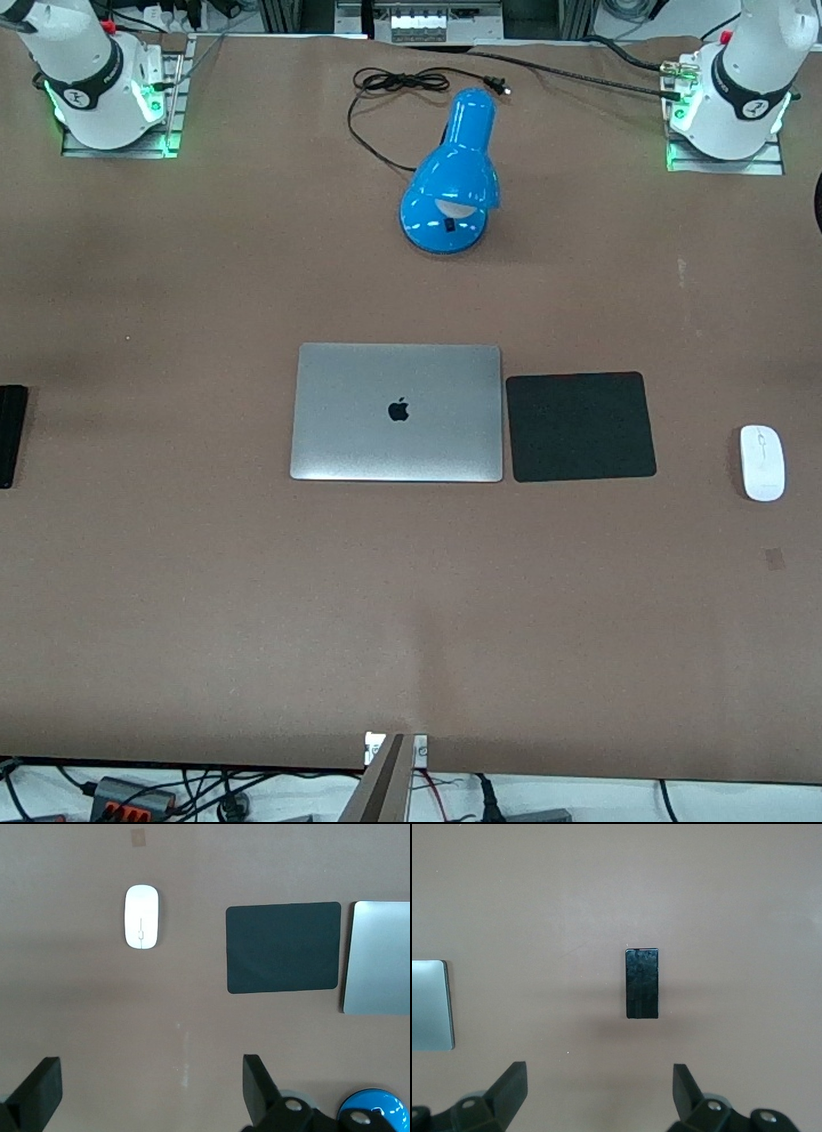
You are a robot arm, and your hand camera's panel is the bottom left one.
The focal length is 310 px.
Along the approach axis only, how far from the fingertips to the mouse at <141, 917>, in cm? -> roughly 38.4 centimetres
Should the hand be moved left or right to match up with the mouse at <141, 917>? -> left
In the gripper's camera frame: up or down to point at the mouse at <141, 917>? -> up
